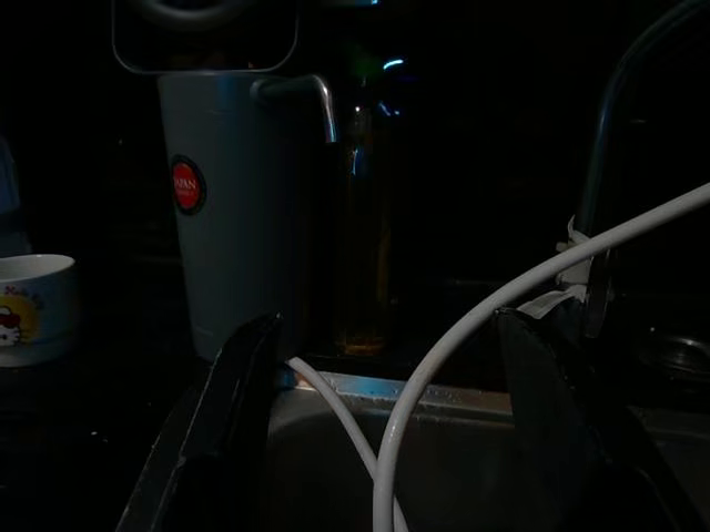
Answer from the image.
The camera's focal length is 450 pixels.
farther from camera (point (392,481) vs point (435,491)) - point (435,491)
3D dist point (352,63) to point (321,484) - 357 millimeters
sensor-to-point (254,298) distance - 375 millimeters
point (352,63) observed depth - 375 millimeters
point (345,494) camera range - 387 millimeters
point (202,180) depth value - 346 millimeters
